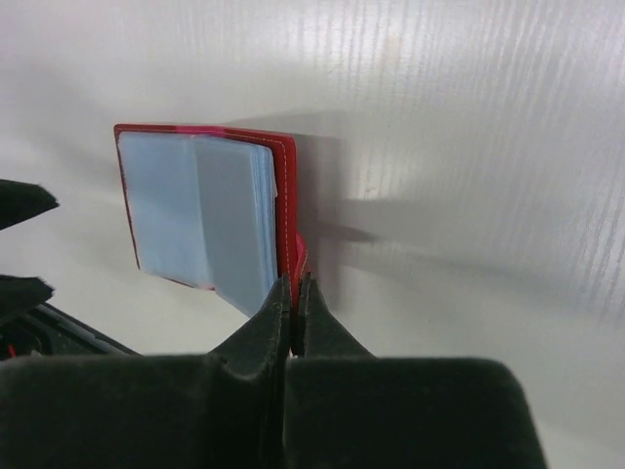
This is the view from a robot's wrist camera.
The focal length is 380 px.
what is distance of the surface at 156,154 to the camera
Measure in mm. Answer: About 219 mm from the camera.
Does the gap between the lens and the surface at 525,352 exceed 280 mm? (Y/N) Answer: N
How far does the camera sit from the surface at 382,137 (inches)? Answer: About 6.6 in from the camera.
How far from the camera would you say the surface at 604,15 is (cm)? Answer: 12.0 cm from the camera.
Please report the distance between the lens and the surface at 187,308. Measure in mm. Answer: 276 mm, roughly.
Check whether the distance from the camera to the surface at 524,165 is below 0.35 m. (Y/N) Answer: Y
